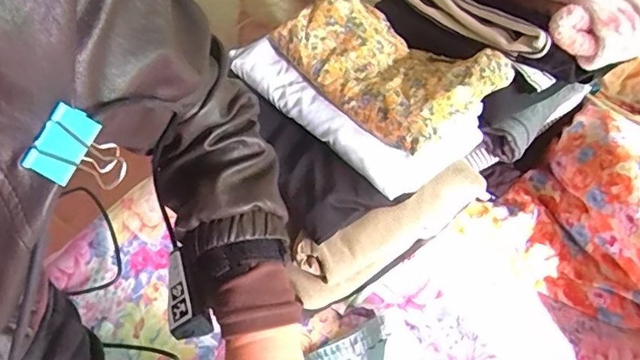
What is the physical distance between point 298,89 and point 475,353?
35.3 centimetres

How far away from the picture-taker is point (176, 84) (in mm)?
276

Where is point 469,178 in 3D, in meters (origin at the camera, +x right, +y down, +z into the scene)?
(0.168, -0.002, 0.548)

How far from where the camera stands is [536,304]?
586 millimetres

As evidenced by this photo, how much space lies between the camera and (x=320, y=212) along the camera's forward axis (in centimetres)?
46.9

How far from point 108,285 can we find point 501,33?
1.715 feet

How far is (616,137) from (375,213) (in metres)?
0.32

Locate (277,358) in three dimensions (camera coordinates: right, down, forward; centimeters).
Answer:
(-2.9, 12.2, 33.1)

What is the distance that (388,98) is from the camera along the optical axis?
0.48 metres

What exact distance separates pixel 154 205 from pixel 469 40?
0.44 meters

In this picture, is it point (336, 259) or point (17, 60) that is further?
point (336, 259)

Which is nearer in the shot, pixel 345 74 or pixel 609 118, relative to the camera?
pixel 345 74

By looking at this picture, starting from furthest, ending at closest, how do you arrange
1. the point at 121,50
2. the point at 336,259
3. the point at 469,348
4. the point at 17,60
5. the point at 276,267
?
the point at 469,348, the point at 336,259, the point at 276,267, the point at 121,50, the point at 17,60

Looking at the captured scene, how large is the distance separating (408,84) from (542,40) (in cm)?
13.8

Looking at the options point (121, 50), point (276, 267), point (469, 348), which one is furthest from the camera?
point (469, 348)

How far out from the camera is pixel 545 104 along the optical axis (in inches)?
22.69

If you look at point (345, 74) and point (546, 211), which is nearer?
point (345, 74)

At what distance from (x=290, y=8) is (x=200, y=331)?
1973 millimetres

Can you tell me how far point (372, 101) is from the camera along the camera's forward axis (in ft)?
1.60

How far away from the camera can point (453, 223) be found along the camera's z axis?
0.63 metres

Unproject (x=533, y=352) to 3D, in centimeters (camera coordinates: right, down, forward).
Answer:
(23.6, 19.1, 54.6)

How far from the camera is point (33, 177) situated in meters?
0.20

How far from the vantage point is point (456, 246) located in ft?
2.04
